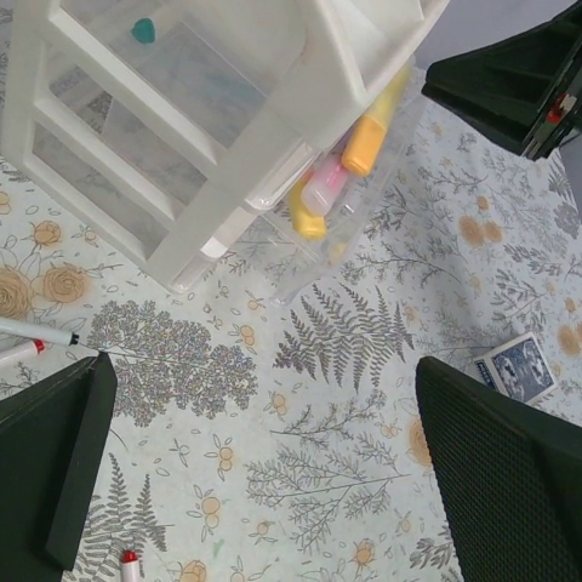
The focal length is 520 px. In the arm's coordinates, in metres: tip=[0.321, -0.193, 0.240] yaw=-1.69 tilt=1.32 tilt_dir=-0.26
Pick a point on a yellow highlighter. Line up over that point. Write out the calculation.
Yellow highlighter: pixel (361, 152)
Going straight down, the gripper lands at: (92, 451)
Gap right in the image ~ 0.135 m
Gap up in the image ~ 0.202 m
Image right, in the arm's axes = (cos(yaw), sin(yaw)) = (cos(-1.69), sin(-1.69)) = (-0.119, -0.993)
Image up, in the arm's axes = (-sin(yaw), cos(yaw)) = (0.993, -0.119)
Move = gap right * image right + gap up * image up = 0.135 * (-0.119, -0.993) + 0.202 * (0.993, -0.119) = (0.185, -0.158) m
Target = tip + move = (0.321, -0.193) + (0.185, -0.158) = (0.506, -0.351) m
Length of the move = sqrt(0.185**2 + (-0.158)**2) = 0.243 m
Already lined up (within 0.02 m)? 0.243 >= 0.02, so no
